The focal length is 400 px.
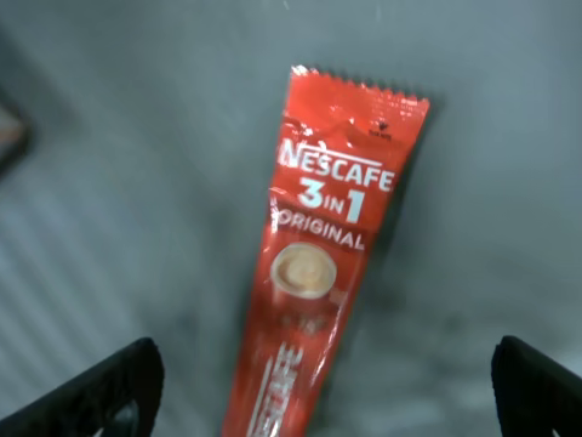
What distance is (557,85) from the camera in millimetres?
109

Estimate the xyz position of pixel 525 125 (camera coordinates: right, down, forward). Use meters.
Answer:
(0.071, -0.028, 0.112)

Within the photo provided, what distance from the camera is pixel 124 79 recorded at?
5.15 inches

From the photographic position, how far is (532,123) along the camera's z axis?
0.112 meters

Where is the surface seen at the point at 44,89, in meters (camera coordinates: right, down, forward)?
(-0.080, -0.042, 0.135)

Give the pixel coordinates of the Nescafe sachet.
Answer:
[327,231]

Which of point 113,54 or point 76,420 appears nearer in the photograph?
point 76,420

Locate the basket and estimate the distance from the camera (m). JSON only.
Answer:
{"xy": [571, 170], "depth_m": 0.112}

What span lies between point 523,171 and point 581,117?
0.074 feet

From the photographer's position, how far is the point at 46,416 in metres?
0.064

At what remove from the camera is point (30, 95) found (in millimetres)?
136

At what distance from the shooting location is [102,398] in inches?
2.96

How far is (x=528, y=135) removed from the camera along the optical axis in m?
0.113

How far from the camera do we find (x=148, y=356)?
9.3 centimetres

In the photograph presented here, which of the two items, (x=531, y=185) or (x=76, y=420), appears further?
(x=531, y=185)

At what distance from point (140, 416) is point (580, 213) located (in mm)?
135

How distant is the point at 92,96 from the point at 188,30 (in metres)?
0.039
